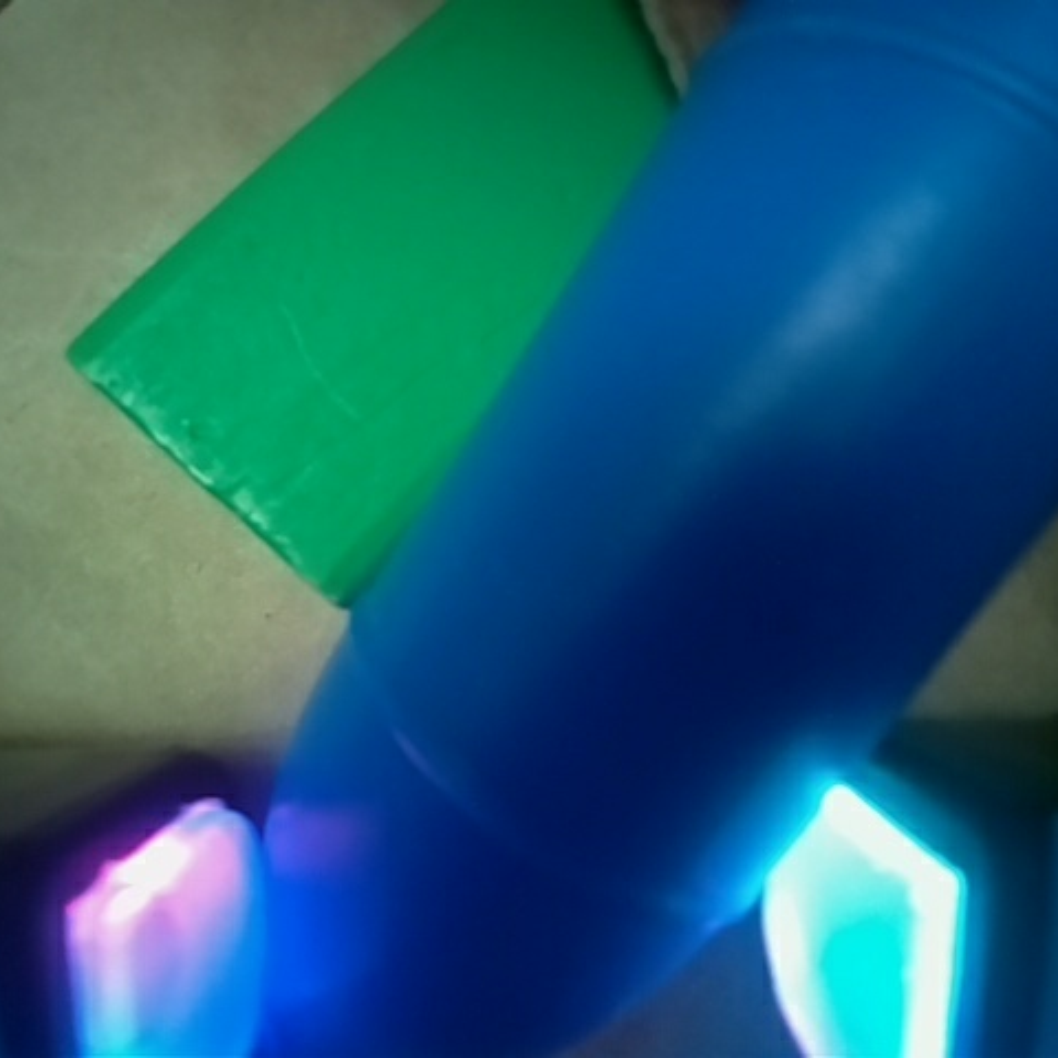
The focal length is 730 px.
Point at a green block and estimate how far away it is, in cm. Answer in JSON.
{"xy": [318, 347], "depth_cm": 5.7}
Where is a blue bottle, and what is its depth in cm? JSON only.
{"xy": [772, 483], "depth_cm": 4.9}
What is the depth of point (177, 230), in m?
0.07
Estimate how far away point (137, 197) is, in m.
0.07
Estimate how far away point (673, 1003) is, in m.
0.07
